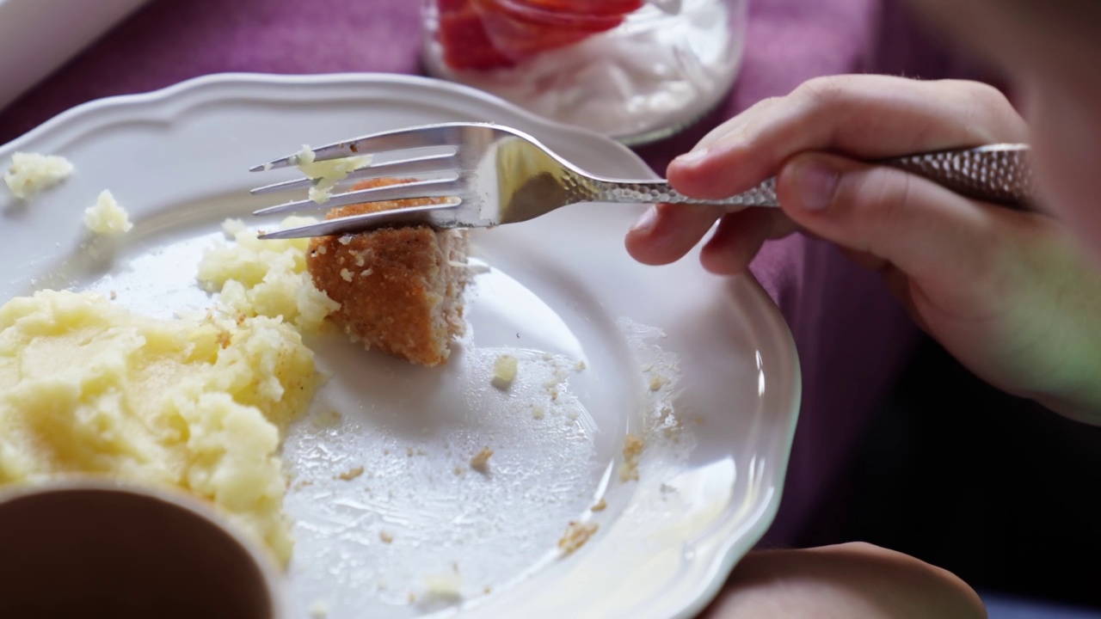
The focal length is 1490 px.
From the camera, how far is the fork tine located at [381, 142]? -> about 36.0 cm
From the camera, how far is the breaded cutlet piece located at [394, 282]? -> about 35.8 cm
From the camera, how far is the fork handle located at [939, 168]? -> about 33.2 cm
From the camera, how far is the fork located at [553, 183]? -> about 35.6 cm
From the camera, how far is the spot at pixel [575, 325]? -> about 36.9 cm
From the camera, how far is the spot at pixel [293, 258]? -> about 37.2 cm
